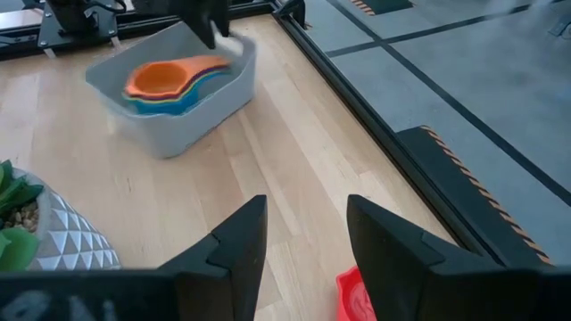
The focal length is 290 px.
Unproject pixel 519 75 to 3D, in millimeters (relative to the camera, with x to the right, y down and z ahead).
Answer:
(1572, -557, 1913)

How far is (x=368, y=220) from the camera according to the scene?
0.089m

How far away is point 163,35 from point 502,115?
1922 millimetres

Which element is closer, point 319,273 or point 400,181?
point 319,273

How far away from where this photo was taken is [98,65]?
0.370 m

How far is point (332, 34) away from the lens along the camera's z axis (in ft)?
7.105

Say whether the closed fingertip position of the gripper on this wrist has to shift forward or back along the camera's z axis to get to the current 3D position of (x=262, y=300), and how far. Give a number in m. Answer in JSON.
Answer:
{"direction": "forward", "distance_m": 0.163}

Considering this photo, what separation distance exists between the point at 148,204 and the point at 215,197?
0.076 metres

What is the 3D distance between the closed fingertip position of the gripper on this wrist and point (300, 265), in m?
0.204

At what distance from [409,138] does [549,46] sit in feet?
5.288

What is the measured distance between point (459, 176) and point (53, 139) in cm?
153.0

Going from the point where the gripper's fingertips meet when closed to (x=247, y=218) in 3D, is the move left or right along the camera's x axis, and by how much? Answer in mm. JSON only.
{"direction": "left", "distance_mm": 21}

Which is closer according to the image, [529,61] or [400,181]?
[400,181]

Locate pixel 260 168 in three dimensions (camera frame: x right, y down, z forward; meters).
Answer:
(-0.030, 0.012, 0.366)

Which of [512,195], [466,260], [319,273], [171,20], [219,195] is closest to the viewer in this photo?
[466,260]

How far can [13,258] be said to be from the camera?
0.161 m

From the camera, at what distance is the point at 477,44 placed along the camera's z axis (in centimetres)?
214.2

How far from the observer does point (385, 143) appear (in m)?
0.381

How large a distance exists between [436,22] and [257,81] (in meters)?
2.456

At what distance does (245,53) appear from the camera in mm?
406

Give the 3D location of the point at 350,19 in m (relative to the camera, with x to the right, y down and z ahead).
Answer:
(0.534, -1.122, 2.316)

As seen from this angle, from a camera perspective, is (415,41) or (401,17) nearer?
(415,41)

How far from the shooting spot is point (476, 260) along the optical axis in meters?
0.061

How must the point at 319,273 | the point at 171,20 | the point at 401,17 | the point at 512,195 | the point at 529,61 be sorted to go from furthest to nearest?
the point at 401,17, the point at 529,61, the point at 512,195, the point at 171,20, the point at 319,273

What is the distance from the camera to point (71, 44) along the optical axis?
0.494 m

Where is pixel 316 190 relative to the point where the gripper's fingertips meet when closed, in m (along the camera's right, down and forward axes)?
(0.028, 0.019, 0.238)

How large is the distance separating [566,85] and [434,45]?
83.8 cm
